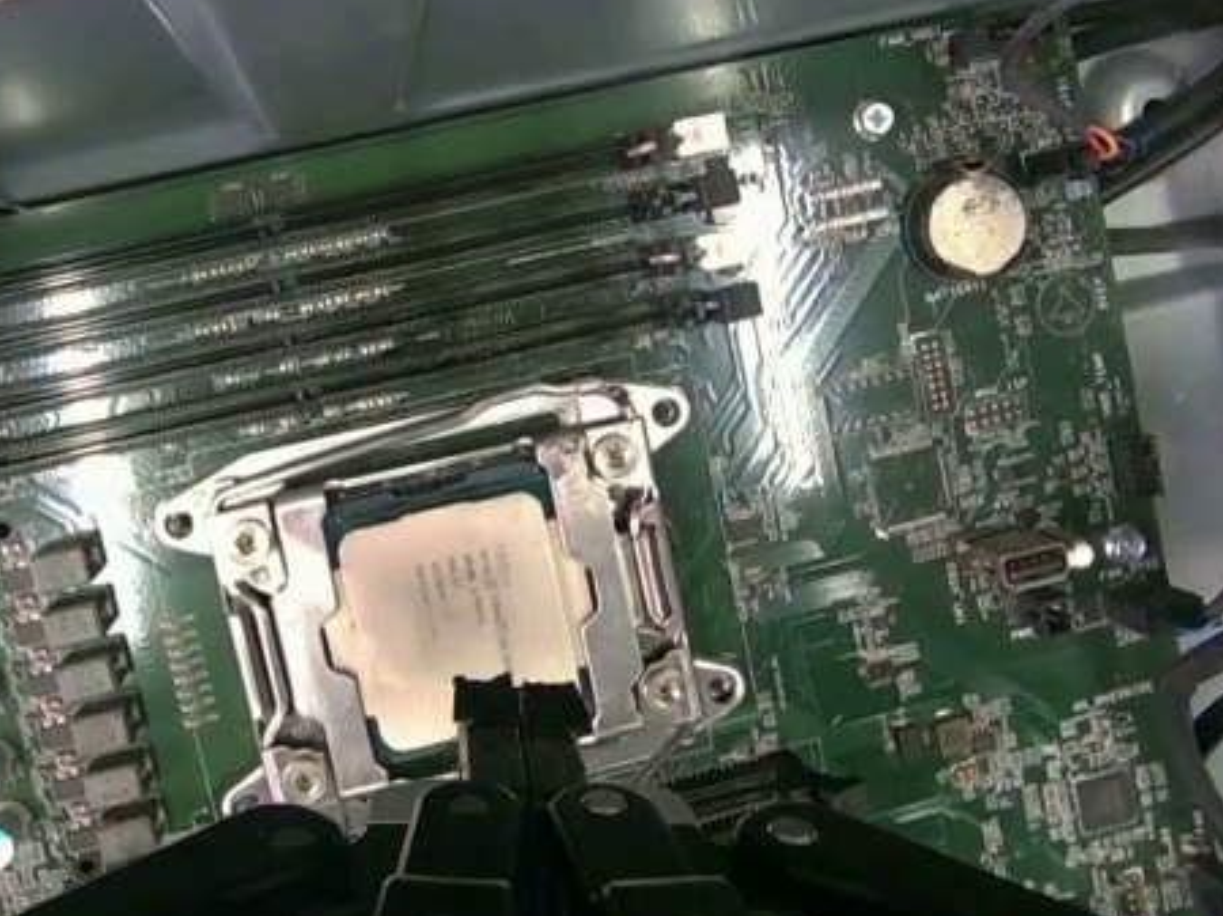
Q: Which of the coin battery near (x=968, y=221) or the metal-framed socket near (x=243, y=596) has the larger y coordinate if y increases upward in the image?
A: The coin battery
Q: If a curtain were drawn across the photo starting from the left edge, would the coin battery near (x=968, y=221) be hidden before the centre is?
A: No
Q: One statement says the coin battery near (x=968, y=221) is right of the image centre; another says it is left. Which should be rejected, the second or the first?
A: The second
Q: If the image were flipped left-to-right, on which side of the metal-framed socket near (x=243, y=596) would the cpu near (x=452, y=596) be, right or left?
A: Left
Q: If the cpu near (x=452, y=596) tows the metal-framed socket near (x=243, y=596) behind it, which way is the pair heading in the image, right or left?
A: Right
